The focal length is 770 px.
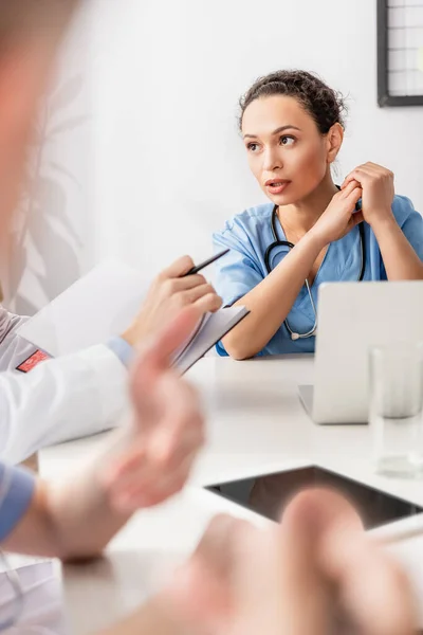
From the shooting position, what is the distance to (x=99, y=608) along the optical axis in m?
0.40

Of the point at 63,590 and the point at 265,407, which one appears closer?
the point at 63,590

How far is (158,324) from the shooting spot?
30.1 inches

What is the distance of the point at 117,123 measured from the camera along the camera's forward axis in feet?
6.94

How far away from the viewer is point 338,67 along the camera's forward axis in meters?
2.07

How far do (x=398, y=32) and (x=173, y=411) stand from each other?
6.50 ft

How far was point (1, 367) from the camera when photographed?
1123mm

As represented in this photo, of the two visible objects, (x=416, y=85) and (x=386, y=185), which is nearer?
(x=386, y=185)

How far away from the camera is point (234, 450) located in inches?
27.8

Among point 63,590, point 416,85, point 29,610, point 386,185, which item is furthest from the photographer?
point 416,85

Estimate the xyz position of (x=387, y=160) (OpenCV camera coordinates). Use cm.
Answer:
(48, -43, 210)

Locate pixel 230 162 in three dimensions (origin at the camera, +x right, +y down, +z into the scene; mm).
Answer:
(50, -423, 2113)

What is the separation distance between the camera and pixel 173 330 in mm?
324

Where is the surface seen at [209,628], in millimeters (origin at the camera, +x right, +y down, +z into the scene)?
(-1, 102, 255)

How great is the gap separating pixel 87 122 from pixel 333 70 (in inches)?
26.7

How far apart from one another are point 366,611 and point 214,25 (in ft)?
6.80

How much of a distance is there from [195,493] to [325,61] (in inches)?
68.5

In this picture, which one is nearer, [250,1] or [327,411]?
[327,411]

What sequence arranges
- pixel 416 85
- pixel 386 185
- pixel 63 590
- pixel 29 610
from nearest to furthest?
pixel 63 590 < pixel 29 610 < pixel 386 185 < pixel 416 85

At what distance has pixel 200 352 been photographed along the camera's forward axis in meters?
0.82

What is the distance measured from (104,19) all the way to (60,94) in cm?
24

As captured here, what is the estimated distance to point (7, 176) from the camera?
0.26 meters

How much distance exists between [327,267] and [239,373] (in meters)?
0.41
